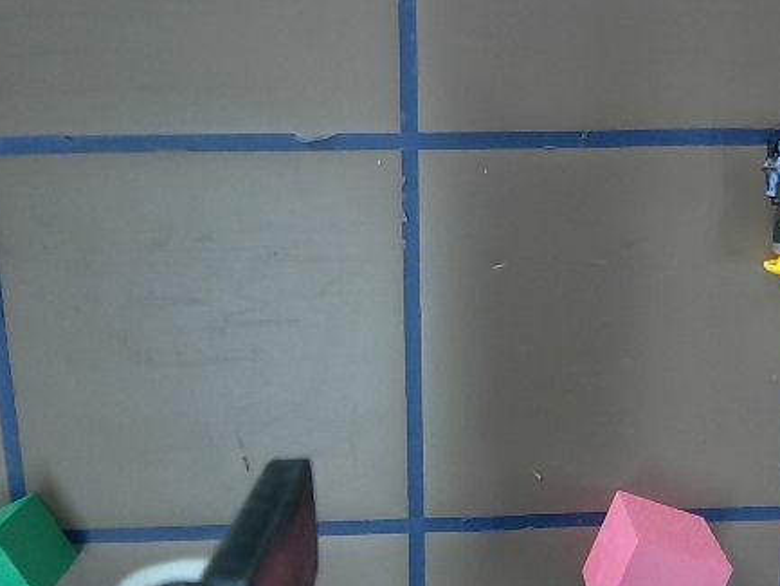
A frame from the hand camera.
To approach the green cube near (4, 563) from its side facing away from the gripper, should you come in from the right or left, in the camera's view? left
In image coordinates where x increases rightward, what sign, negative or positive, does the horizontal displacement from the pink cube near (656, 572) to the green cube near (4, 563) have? negative
